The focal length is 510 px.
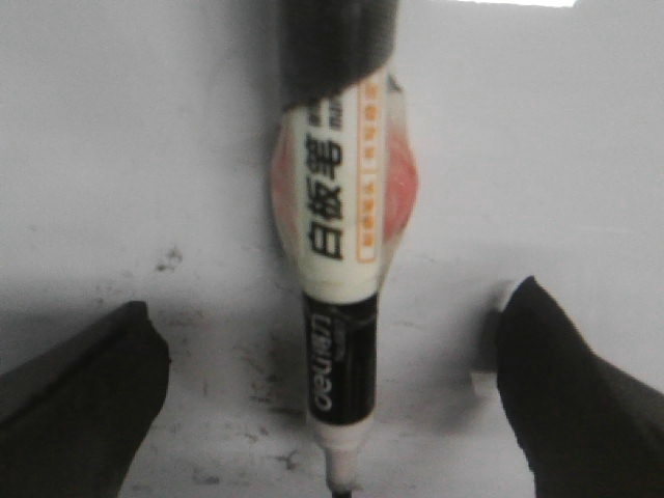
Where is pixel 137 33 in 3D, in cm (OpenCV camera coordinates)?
(-3.8, -3.7, 9.9)

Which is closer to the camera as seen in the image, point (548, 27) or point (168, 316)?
point (548, 27)

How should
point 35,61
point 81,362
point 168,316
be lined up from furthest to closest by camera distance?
1. point 168,316
2. point 35,61
3. point 81,362

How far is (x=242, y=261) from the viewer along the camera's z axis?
11.8 cm

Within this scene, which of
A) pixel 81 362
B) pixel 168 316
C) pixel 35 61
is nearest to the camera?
pixel 81 362

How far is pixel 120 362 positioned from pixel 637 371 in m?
0.120

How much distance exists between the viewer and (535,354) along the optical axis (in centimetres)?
9.3

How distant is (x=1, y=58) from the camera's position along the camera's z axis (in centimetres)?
10.1

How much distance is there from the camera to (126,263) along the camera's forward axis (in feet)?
0.389

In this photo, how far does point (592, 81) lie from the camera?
101 mm

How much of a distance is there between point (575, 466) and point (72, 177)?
110mm

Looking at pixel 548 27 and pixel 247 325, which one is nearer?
pixel 548 27

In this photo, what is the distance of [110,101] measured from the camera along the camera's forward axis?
104mm

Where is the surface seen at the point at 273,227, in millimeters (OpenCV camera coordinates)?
(-13, 0, 114)

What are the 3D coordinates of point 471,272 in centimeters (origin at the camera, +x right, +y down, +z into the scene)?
(3.2, 1.1, 11.9)

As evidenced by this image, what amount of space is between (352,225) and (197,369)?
6.8 centimetres

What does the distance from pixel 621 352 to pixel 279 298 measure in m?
0.085

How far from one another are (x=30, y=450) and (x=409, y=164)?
0.075 metres

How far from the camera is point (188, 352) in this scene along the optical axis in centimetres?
12.8

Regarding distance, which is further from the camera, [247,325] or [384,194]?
[247,325]

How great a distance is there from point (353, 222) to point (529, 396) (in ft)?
0.153

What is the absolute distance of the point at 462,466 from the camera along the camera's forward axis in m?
0.142

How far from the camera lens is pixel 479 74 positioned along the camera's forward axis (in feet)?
0.330
